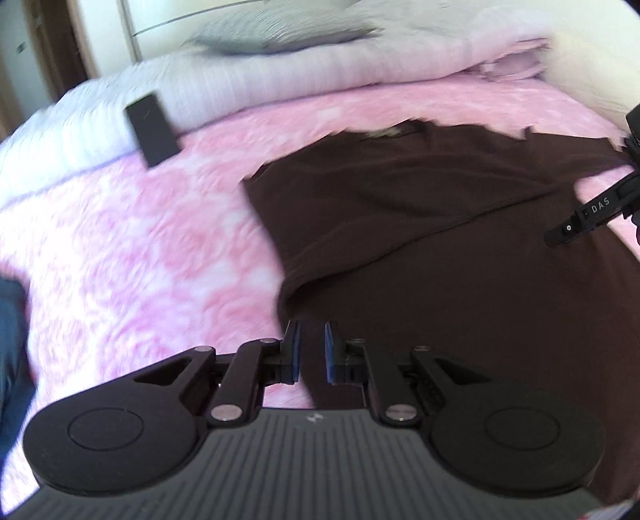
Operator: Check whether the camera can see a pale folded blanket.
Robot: Yes
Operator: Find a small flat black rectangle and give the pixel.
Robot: 152,128
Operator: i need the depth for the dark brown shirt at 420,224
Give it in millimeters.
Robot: 306
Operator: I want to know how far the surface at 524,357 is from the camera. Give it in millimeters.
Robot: 209
